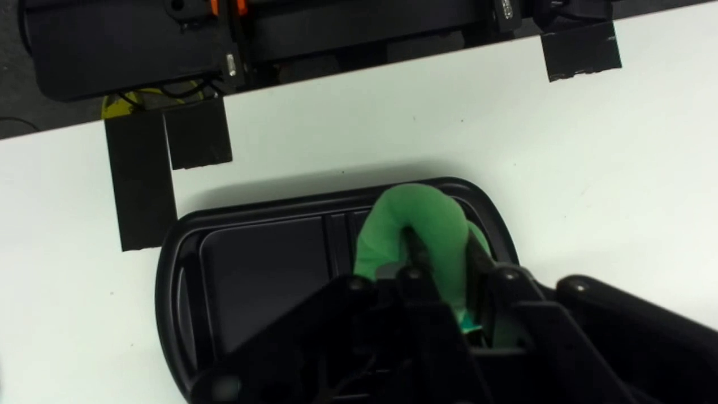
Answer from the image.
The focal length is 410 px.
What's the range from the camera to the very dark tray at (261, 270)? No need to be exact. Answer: Roughly 32 centimetres
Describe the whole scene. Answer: A black tray with raised edges sits on a white table, and a dark gripper reaches in from the bottom of the view. A soft-looking green item is at the gripper, over the right side of the tray. Dark equipment and cables run along the top, and pieces of black tape are stuck near the table's edge.
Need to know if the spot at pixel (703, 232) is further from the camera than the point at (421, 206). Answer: Yes
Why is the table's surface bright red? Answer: The table's surface isn't red; it is white.
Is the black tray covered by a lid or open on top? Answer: The black tray is open on top.
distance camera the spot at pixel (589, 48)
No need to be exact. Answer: Roughly 29 centimetres
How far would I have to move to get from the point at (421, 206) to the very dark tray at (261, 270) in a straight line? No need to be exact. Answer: Roughly 20 centimetres
